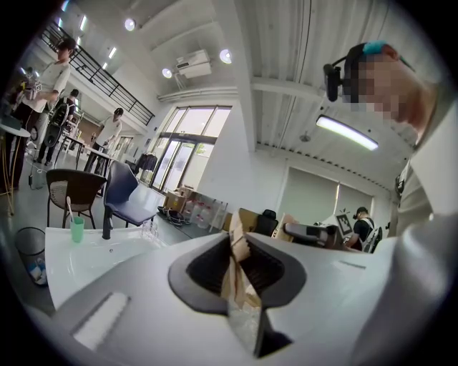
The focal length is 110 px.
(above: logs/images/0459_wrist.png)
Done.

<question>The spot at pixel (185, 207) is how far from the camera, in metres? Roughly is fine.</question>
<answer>2.6</answer>
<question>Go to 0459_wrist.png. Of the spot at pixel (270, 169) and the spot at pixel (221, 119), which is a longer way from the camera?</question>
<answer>spot at pixel (221, 119)</answer>
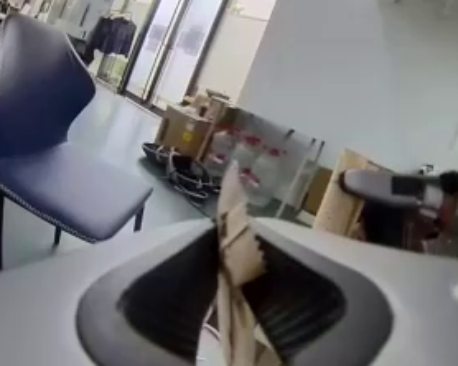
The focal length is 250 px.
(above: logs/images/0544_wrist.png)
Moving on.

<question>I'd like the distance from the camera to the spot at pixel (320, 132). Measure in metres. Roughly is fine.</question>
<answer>2.5</answer>
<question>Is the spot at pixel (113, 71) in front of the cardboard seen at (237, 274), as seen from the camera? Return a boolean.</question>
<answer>false</answer>
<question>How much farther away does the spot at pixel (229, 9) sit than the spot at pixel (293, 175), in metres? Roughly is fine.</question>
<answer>0.8</answer>
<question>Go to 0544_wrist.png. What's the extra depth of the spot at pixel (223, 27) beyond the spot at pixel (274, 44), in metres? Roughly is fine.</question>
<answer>0.6</answer>
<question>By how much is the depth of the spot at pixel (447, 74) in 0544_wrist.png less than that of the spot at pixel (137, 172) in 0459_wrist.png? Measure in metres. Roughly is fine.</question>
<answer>2.1</answer>
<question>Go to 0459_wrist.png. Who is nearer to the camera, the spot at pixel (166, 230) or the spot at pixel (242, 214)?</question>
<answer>spot at pixel (166, 230)</answer>
